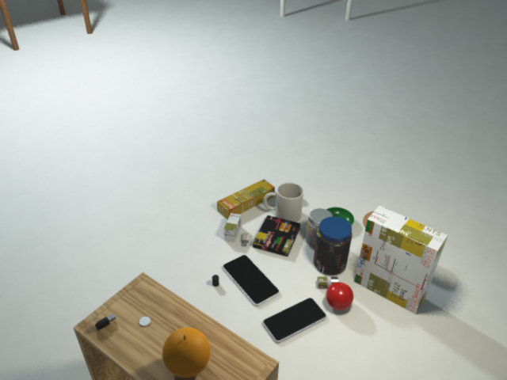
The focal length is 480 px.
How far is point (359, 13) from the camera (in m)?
2.865
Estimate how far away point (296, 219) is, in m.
1.371
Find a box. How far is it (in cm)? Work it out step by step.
Location: (245, 199)
Edges: (241, 190), (250, 207)
Apparent span = √((250 − 241)² + (207 − 190)²) = 19 px
Real span ≈ 5.9 cm
Distance from the camera = focal length × real span / apparent span = 480 × 5.9 / 19 = 149.1 cm
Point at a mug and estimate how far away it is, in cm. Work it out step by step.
Location: (287, 205)
Edges: (280, 218), (287, 183)
Apparent span = √((287 − 280)² + (218 − 183)²) = 36 px
Real span ≈ 10.4 cm
Distance from the camera = focal length × real span / apparent span = 480 × 10.4 / 36 = 138.7 cm
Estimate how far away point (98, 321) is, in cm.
79.1
